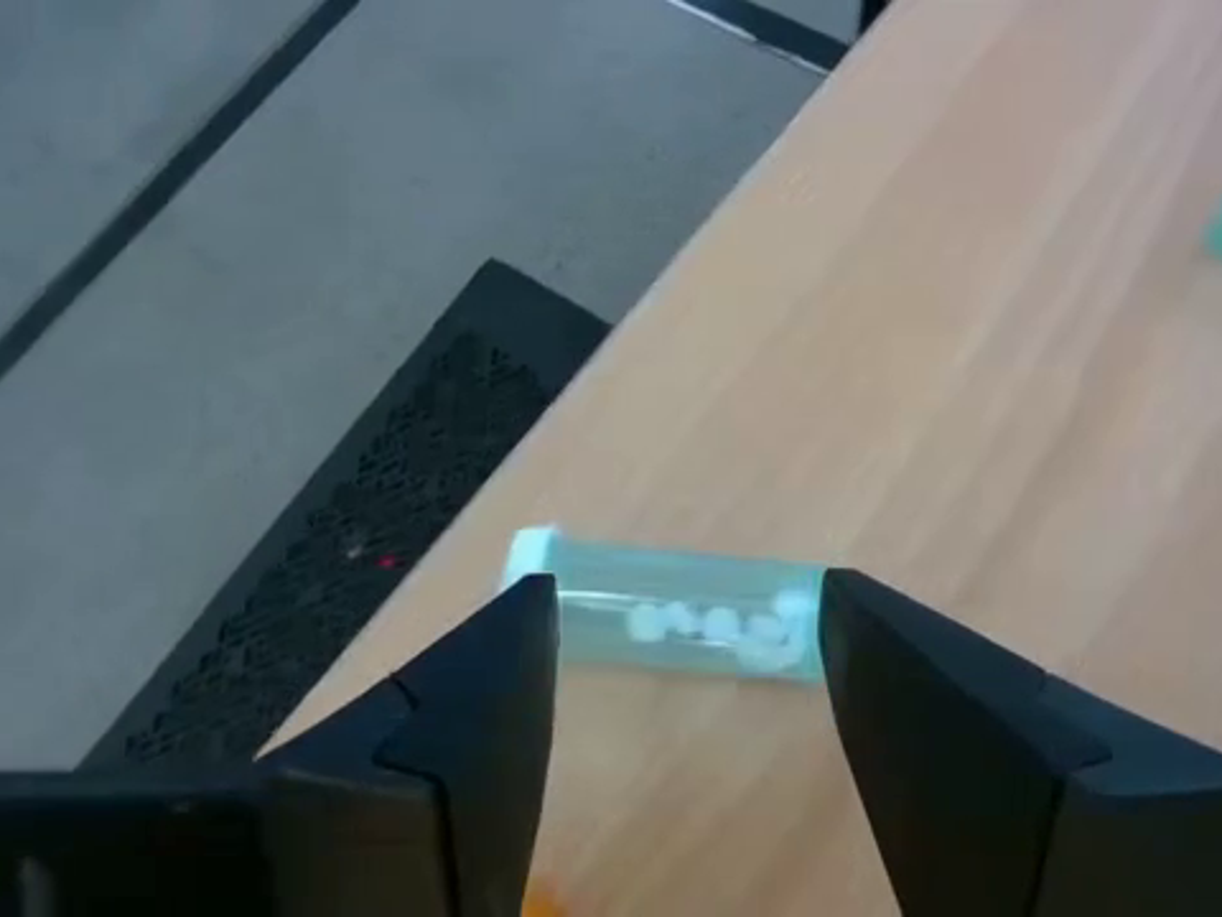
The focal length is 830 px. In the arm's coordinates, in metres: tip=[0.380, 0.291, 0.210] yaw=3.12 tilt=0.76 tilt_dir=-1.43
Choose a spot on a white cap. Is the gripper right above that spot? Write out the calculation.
White cap: at (533, 538)
Where the gripper would land: (709, 672)
Error right in the image ≈ -0.034 m
Error up in the image ≈ 0.027 m
Image right, in the arm's axes = (cos(yaw), sin(yaw)) = (cos(3.12), sin(3.12)) = (-1.000, 0.022)
Image up, in the arm's axes = (-sin(yaw), cos(yaw)) = (-0.022, -1.000)
Move = error right * image right + error up * image up = -0.034 * (-1.000, 0.022) + 0.027 * (-0.022, -1.000) = (0.033, -0.028) m
Target = tip + move = (0.380, 0.291) + (0.033, -0.028) = (0.413, 0.263) m
Distance to move = sqrt(0.033^2 + (-0.028)^2) = 0.043 m
Lined up (within 0.02 m)? 0.043 >= 0.02, so no
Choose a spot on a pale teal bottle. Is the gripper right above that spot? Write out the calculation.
Pale teal bottle: at (663, 610)
Where the gripper would land: (709, 672)
Error right in the image ≈ -0.007 m
Error up in the image ≈ 0.010 m
Image right, in the arm's axes = (cos(yaw), sin(yaw)) = (cos(3.12), sin(3.12)) = (-1.000, 0.022)
Image up, in the arm's axes = (-sin(yaw), cos(yaw)) = (-0.022, -1.000)
Move = error right * image right + error up * image up = -0.007 * (-1.000, 0.022) + 0.010 * (-0.022, -1.000) = (0.007, -0.010) m
Target = tip + move = (0.380, 0.291) + (0.007, -0.010) = (0.387, 0.281) m
Distance to move = sqrt(0.007^2 + (-0.010)^2) = 0.012 m
Lined up (within 0.02 m)? 0.012 < 0.02, so yes
